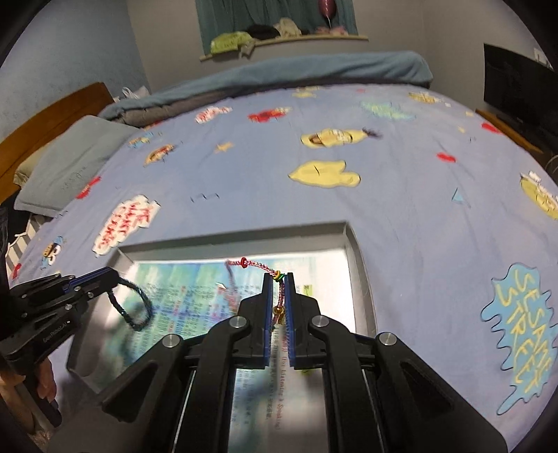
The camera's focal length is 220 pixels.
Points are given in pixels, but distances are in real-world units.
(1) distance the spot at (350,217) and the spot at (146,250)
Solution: Close to 24.5cm.
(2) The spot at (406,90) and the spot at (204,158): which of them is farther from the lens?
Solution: That would be the spot at (406,90).
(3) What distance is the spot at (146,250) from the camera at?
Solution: Around 23.0cm.
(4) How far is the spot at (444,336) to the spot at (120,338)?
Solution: Roughly 31.4cm.
